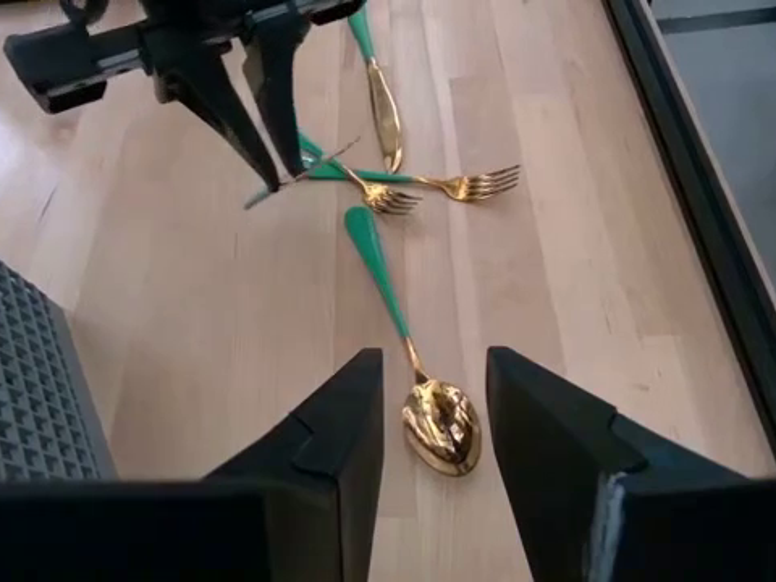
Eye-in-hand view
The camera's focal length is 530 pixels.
Taken left-right from the claw, the spoon near (438, 424) is located 1.9 cm right.
Along the gripper's pointing direction, the spoon near (438, 424) lies ahead of the fingertips by 15.0 cm.
Aligning the fingers with the spoon near (438, 424), as seen in the wrist camera, takes a vertical move of 11.7 cm down.
